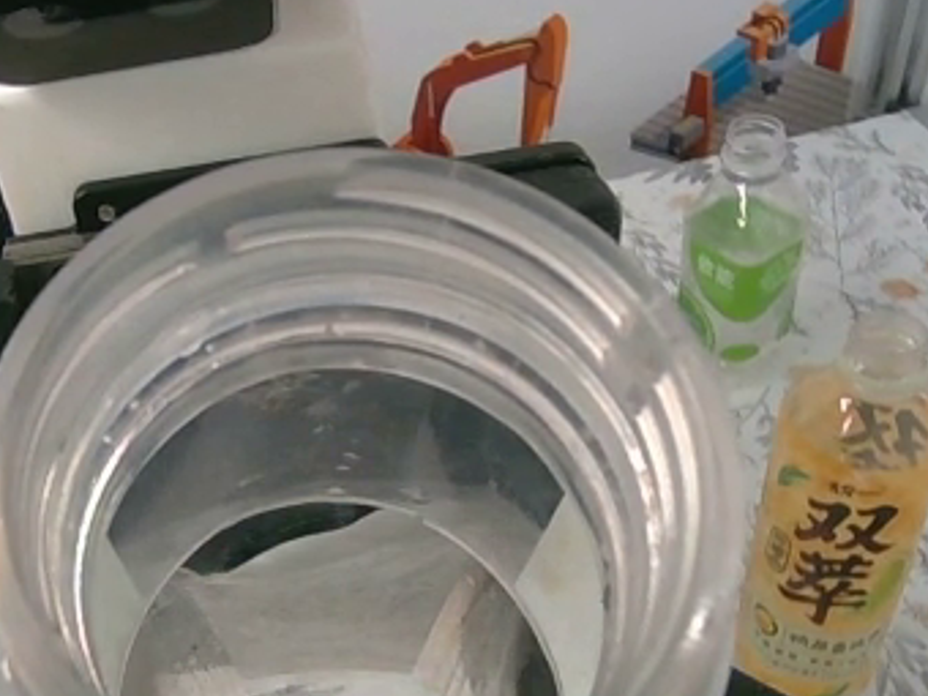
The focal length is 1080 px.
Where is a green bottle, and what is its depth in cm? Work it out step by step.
Position in the image: (741, 257)
Edge pixels: (735, 364), (752, 119)
Span in pixels = sqrt((752 - 735)^2 + (364 - 119)^2) = 246 px
True span ≈ 14.2 cm
Distance from the camera = focal length * true span / span in pixels = 1080 * 14.2 / 246 = 62.3 cm
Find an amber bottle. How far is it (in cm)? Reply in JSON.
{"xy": [844, 511], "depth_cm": 39.9}
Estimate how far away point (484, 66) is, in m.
0.818
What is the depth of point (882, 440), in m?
0.383
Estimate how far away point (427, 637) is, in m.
0.125
